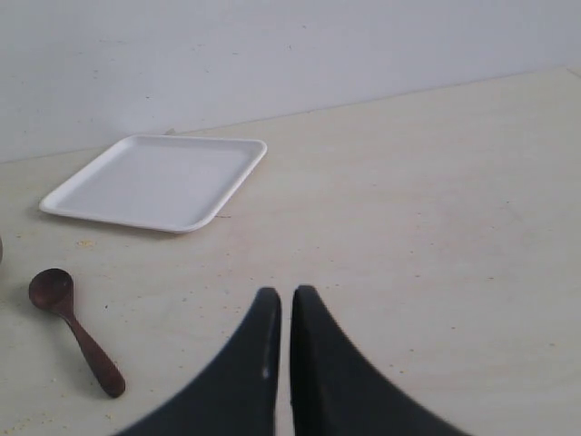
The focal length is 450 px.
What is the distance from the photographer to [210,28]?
61.1 centimetres

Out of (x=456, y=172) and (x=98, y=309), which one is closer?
(x=98, y=309)

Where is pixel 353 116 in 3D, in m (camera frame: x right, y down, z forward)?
(0.094, -0.119, 0.644)

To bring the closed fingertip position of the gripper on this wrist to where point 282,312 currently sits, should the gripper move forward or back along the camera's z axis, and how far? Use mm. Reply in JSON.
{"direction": "back", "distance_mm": 21}

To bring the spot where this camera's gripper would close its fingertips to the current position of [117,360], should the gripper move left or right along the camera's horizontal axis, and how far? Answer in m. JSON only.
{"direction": "left", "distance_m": 0.138}

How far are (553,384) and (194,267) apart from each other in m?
0.31

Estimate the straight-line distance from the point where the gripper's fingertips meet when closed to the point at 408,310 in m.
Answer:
0.26

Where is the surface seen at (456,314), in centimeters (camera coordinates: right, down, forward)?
(12.7, 8.8, 34.2)

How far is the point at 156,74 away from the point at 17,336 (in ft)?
1.29

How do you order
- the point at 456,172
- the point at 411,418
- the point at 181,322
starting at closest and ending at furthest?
1. the point at 411,418
2. the point at 181,322
3. the point at 456,172

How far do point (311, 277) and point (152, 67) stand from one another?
0.41m

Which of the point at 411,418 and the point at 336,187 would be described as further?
the point at 336,187

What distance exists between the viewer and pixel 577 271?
13.97 inches

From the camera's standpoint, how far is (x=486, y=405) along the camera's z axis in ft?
0.93

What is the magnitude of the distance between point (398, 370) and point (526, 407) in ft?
0.26

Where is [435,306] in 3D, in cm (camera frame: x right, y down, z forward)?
(11.5, 8.4, 35.1)

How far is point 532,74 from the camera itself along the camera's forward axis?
2.130ft

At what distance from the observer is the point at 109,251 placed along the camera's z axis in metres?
0.49

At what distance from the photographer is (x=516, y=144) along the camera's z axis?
513 millimetres

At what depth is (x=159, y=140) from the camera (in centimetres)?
67.9

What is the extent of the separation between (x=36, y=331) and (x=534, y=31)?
2.281 ft

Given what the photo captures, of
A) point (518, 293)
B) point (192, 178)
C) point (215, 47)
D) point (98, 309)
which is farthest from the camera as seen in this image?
point (215, 47)

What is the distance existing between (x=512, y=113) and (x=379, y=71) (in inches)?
7.37

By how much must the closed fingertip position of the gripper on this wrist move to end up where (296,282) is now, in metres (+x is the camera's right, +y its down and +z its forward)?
(0.008, 0.043, 0.278)

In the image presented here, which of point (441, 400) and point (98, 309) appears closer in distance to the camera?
point (441, 400)

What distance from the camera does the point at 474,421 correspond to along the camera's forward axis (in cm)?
27.7

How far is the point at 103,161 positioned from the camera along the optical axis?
2.159 ft
